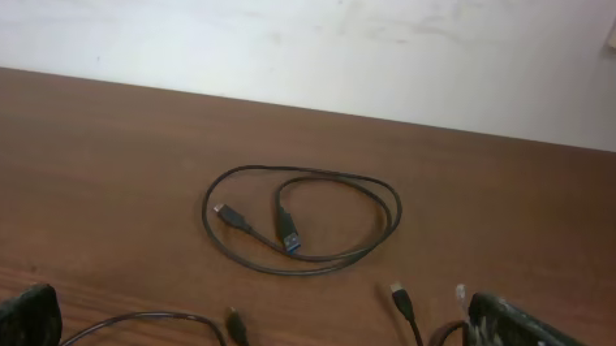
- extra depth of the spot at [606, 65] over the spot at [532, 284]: 21.2 cm
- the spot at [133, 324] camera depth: 27.7 cm
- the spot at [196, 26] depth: 57.9 cm
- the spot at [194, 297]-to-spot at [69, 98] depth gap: 25.0 cm
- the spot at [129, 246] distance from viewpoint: 33.7 cm
